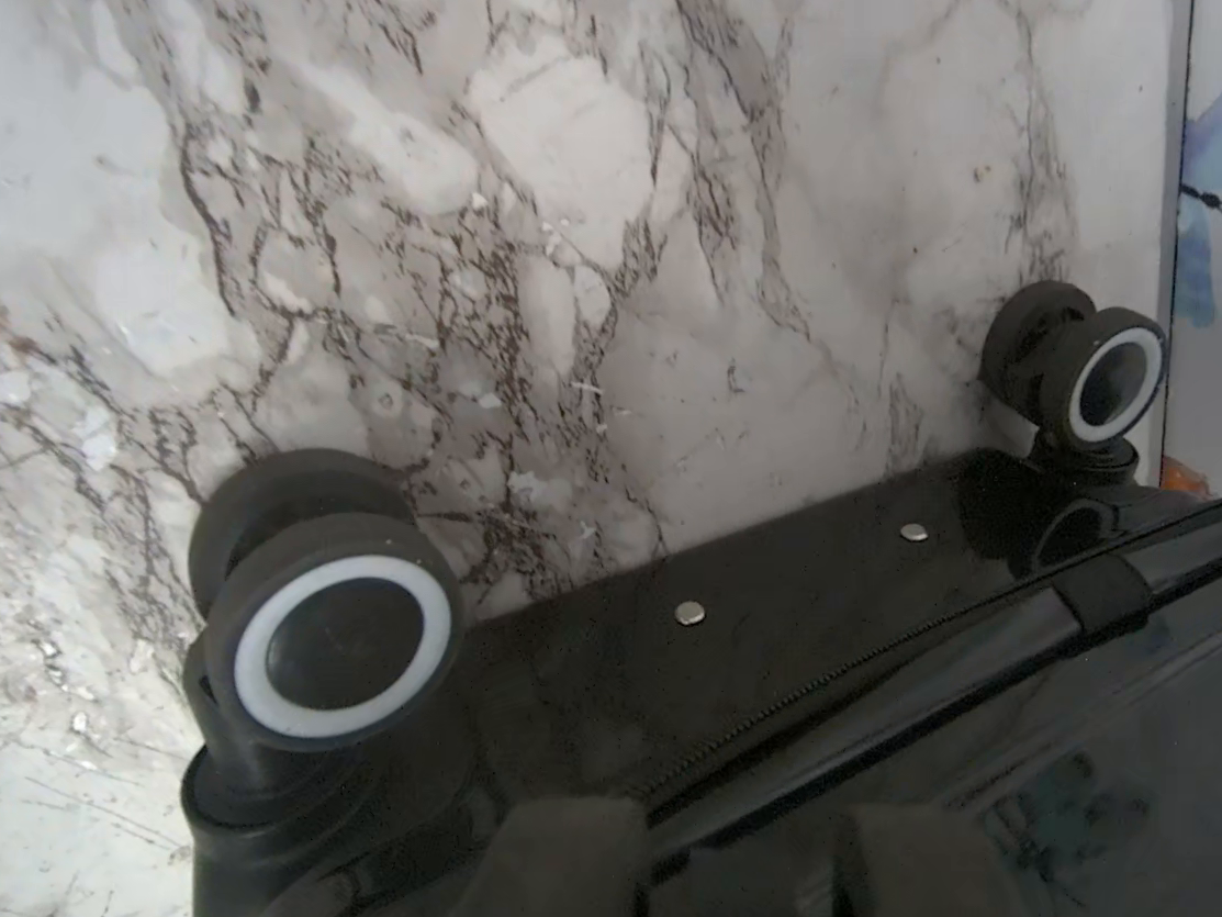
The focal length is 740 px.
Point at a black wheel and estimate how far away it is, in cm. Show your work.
Position in the image: (334, 622)
Endpoints: (277, 535), (380, 728)
Span in the image = √((380 − 277)² + (728 − 535)²) = 219 px
Actual span ≈ 4.2 cm
Depth = focal length × actual span ÷ span in the image = 740 × 4.2 ÷ 219 = 14.2 cm
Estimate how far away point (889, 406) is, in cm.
30.5
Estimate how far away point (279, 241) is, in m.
0.17
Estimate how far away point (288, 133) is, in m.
0.17
